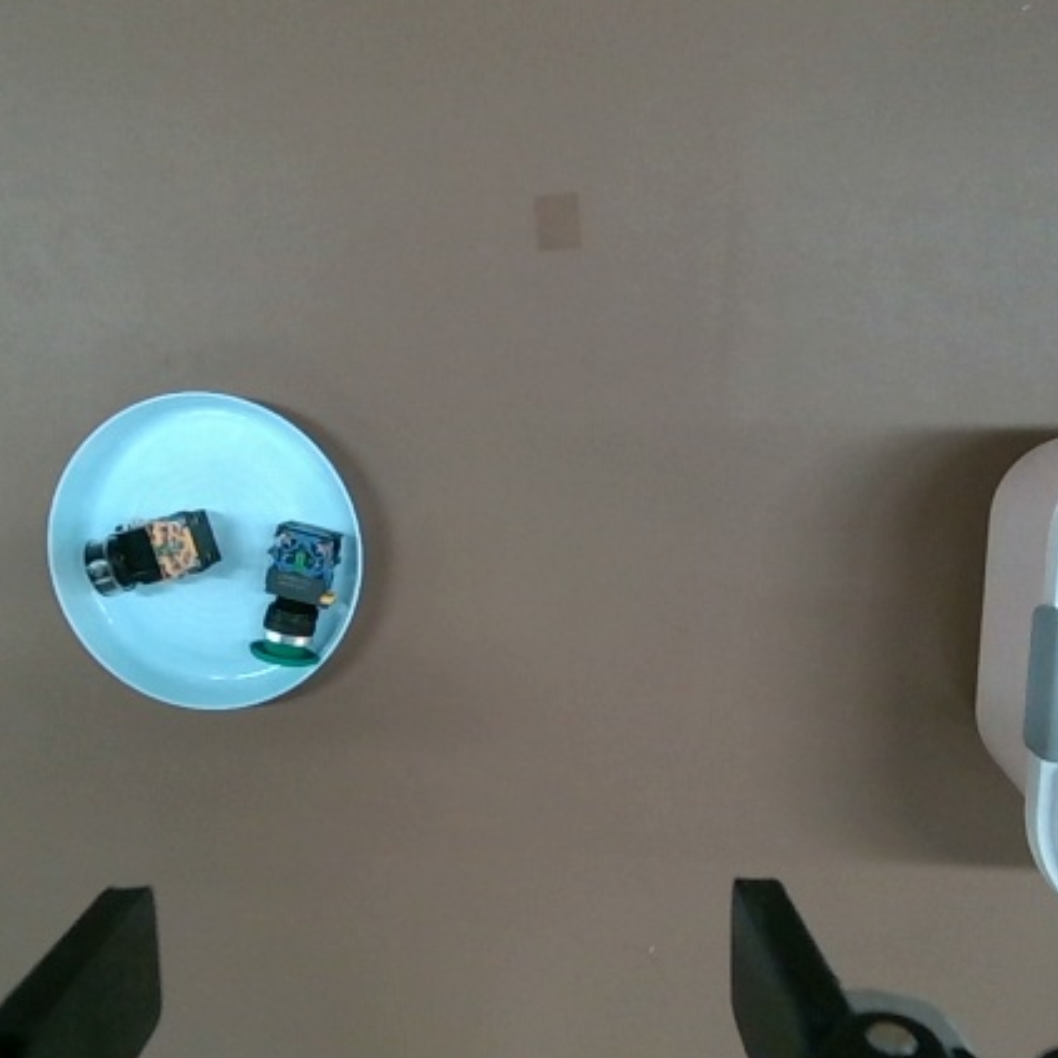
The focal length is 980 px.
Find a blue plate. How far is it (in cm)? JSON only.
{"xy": [131, 650], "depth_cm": 57.7}
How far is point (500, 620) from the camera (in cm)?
56.5
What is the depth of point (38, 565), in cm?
58.0
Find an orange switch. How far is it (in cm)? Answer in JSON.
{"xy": [156, 552], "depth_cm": 54.4}
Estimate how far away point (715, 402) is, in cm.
53.8
